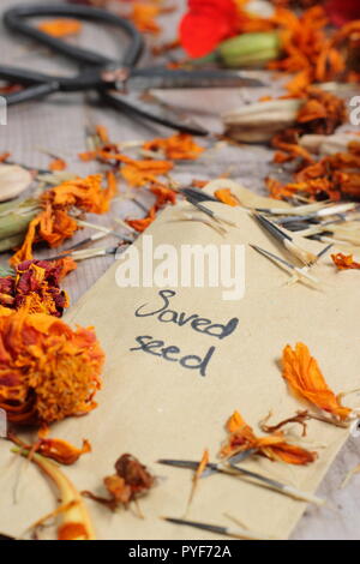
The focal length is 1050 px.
gripper opening for the seed pod @ (261, 120): 0.009 m
the dried marigold flower @ (60, 209) or the scissor blade @ (189, 79) in front: the dried marigold flower
more distant: the orange petal on envelope @ (263, 444) or the seed pod @ (261, 120): the seed pod
